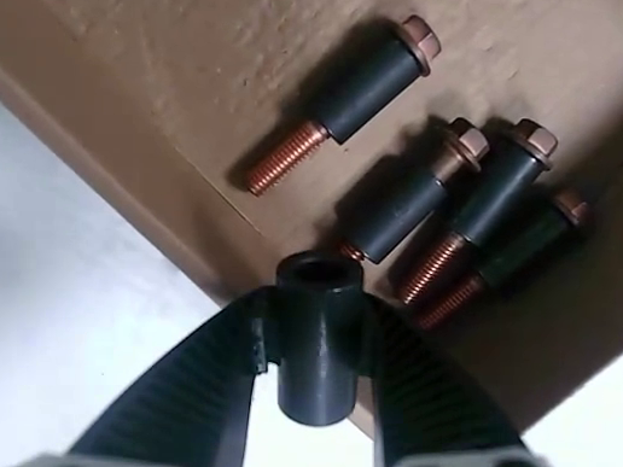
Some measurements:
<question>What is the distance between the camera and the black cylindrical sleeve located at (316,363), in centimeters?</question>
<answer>The camera is 12 centimeters from the black cylindrical sleeve located at (316,363).</answer>
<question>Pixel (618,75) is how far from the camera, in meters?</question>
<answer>0.19 meters.</answer>
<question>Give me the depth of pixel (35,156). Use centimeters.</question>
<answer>I'd say 18 centimeters.</answer>
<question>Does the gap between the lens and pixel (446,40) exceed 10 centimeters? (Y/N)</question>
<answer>Y</answer>
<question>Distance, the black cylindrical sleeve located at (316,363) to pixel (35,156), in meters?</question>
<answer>0.12 meters or so.</answer>
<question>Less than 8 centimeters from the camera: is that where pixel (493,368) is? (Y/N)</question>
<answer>N</answer>
